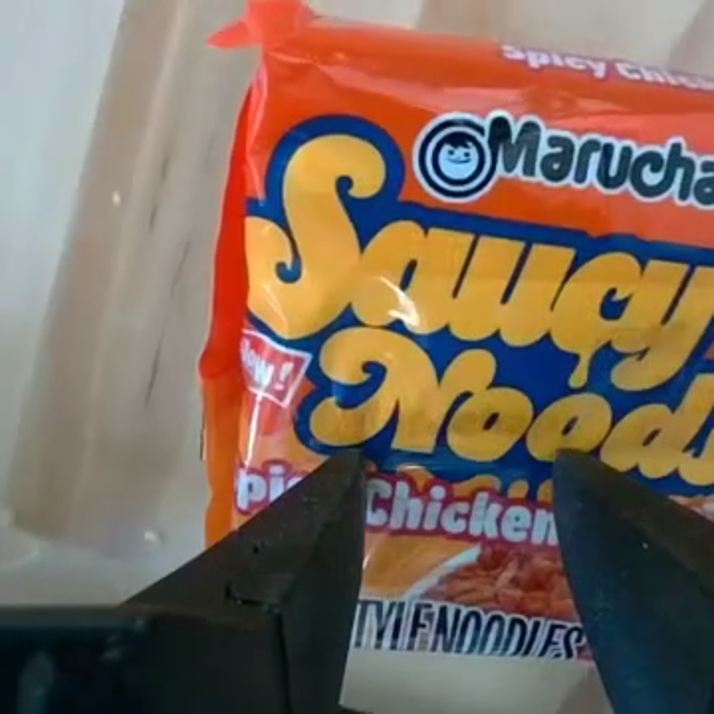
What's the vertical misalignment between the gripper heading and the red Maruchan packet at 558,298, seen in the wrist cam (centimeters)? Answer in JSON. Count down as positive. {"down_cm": -3}
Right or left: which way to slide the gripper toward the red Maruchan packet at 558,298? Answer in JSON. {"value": "right"}
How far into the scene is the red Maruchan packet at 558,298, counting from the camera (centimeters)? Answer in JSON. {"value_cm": 9}
